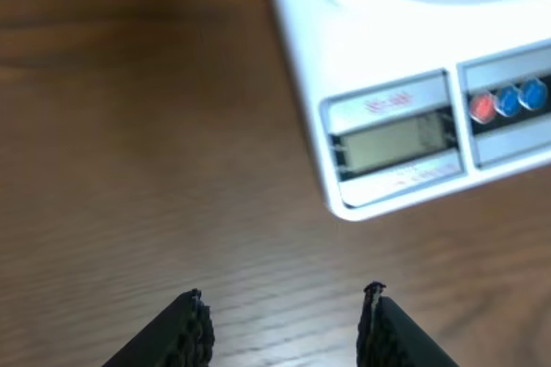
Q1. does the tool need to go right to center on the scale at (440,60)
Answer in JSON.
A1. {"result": true}

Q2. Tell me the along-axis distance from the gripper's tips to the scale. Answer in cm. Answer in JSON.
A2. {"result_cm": 14.7}

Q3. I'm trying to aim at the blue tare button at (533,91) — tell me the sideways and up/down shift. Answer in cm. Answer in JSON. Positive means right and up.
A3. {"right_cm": 12.8, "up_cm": 0.6}

